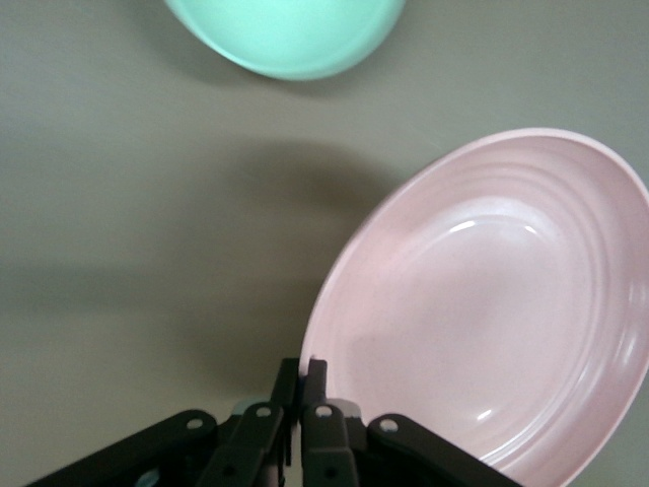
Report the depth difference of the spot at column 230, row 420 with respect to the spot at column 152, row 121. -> -0.131 m
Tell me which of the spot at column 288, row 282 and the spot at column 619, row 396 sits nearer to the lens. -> the spot at column 619, row 396
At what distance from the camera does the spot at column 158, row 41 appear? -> 0.242 m
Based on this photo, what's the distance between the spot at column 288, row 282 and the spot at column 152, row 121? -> 0.144 m
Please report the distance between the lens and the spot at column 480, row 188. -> 0.163 m
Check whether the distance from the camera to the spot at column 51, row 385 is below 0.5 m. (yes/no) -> yes
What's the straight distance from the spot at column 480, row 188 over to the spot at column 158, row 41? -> 0.212 m
